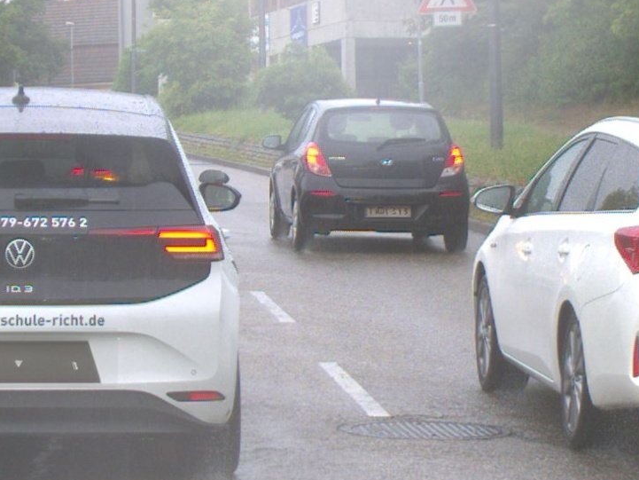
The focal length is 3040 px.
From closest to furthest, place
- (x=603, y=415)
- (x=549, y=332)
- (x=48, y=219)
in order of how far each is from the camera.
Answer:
(x=48, y=219)
(x=603, y=415)
(x=549, y=332)

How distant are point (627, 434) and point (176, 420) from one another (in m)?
2.17

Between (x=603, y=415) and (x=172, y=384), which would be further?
(x=603, y=415)

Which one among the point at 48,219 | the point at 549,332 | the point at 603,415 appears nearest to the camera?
the point at 48,219

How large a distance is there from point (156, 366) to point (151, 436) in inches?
10.2

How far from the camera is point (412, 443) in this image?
13.6 m

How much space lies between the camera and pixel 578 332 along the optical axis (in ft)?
45.6

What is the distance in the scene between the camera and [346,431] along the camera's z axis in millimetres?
14064

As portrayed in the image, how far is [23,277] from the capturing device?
11232mm

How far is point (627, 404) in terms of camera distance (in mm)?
12655

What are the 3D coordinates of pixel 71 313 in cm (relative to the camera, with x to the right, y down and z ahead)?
(-92, 27, 1120)

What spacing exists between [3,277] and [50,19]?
0.97 metres

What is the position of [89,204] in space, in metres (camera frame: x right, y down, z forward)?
(-0.86, -0.13, 11.27)

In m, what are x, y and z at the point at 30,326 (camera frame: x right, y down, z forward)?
(-1.06, 0.32, 11.16)

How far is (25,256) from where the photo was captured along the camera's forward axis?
11178mm

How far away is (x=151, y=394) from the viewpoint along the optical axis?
1121 cm

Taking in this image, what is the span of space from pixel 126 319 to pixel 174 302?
0.78 ft

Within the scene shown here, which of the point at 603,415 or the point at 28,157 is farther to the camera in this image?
the point at 603,415

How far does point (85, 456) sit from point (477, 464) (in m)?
2.24

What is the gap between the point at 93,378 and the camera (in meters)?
11.2

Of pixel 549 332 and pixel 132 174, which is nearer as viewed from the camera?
pixel 132 174

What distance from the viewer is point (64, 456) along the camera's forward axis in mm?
11234

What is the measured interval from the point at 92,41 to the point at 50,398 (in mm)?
1326
